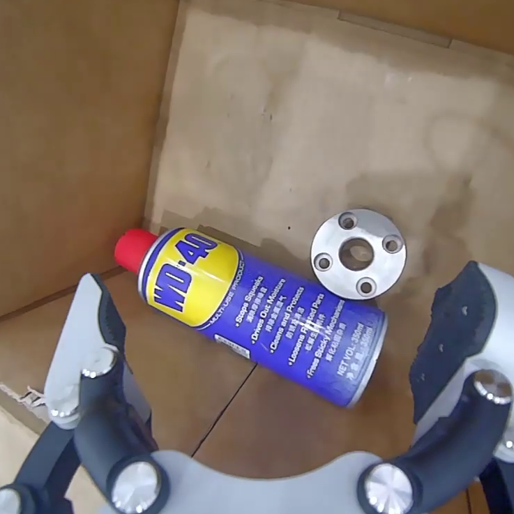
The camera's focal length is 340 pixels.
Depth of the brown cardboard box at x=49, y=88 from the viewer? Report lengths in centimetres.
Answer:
roughly 16.8 cm
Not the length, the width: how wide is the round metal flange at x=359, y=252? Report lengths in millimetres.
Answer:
roughly 55 mm
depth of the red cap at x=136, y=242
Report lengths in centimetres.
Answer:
roughly 23.7 cm
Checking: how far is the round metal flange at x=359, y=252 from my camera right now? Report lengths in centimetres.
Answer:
roughly 20.4 cm
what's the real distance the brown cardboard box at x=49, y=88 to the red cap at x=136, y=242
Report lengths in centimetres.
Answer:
roughly 10.5 cm
